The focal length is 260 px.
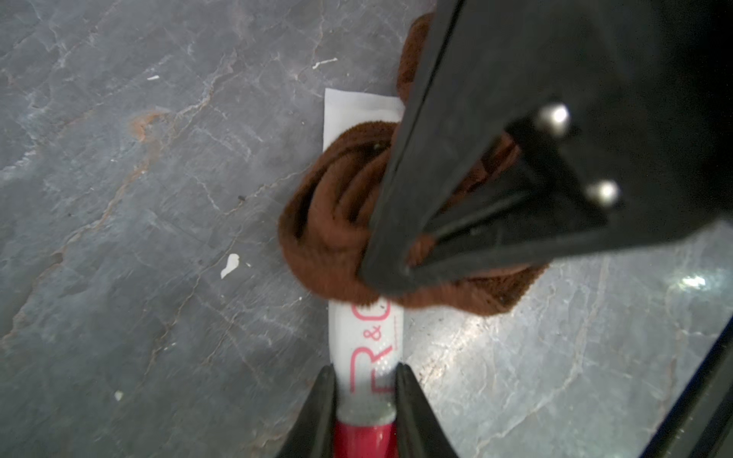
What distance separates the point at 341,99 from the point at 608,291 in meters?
0.17

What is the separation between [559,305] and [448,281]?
0.09 metres

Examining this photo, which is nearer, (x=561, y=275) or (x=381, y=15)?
(x=561, y=275)

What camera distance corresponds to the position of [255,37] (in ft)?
0.48

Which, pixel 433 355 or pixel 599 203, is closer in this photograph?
pixel 599 203

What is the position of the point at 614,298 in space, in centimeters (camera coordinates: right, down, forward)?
(13.3, 3.4, 13.6)

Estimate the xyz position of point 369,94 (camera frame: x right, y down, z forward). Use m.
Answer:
(0.003, -0.073, 0.147)

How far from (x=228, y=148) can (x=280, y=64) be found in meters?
0.06

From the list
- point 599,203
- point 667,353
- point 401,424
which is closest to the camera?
point 599,203

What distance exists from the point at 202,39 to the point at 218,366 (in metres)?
0.16

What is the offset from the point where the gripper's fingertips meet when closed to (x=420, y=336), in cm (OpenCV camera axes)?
(2.7, -0.3, 2.8)

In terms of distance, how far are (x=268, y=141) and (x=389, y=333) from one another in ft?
0.35

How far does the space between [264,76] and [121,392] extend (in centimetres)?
15.6

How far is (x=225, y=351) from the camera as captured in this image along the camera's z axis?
11.4 centimetres

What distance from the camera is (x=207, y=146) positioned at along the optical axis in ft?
0.43

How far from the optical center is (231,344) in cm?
11.5

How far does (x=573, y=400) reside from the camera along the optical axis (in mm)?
124

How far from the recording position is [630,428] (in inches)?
4.87

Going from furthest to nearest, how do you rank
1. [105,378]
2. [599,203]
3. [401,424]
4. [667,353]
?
[667,353], [105,378], [401,424], [599,203]

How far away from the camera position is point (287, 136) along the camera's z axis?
0.451 ft

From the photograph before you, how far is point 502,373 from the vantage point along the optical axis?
123 mm

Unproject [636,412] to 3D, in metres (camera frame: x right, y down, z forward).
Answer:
(0.134, 0.083, 0.125)

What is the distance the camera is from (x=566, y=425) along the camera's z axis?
12.1 centimetres

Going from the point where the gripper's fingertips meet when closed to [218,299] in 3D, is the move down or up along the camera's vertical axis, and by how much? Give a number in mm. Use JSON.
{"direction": "up", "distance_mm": 21}

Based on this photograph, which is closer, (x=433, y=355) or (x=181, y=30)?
(x=433, y=355)

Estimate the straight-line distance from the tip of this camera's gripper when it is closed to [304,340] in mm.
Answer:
36

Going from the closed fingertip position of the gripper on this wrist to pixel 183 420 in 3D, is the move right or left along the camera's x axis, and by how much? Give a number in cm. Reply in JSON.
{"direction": "left", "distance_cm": 7.6}
